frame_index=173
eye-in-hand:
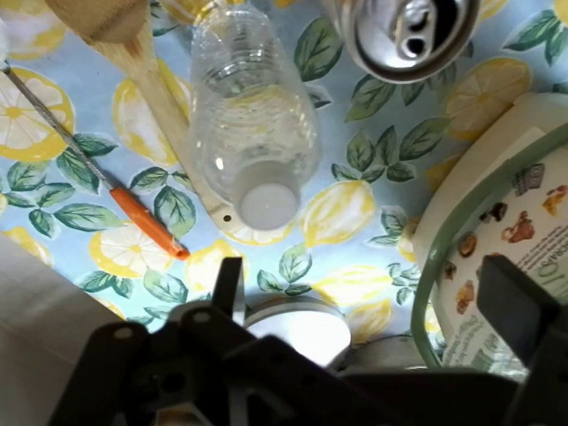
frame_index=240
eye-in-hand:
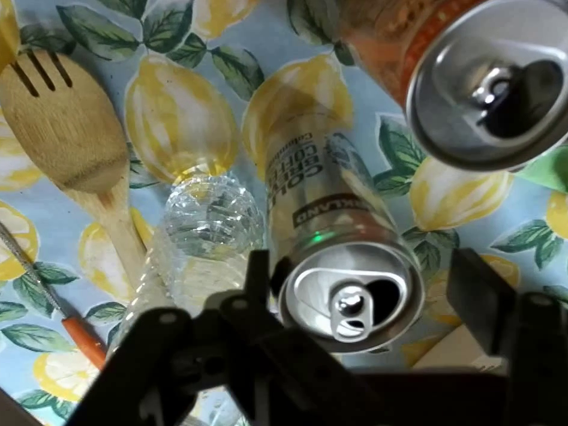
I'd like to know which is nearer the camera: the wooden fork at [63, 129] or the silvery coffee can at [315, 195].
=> The silvery coffee can
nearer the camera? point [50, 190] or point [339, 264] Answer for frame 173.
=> Point [50, 190]
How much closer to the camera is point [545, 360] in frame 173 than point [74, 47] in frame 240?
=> 16.6 cm
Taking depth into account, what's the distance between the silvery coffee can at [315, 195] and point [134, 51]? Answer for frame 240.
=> 15.5 cm
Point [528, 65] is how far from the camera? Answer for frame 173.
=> 37.3 cm
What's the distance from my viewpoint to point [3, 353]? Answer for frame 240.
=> 38.0 cm
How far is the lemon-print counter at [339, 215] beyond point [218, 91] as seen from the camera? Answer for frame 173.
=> 23.2 cm
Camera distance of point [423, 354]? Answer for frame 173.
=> 41.5 cm
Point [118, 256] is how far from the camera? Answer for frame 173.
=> 43.1 cm
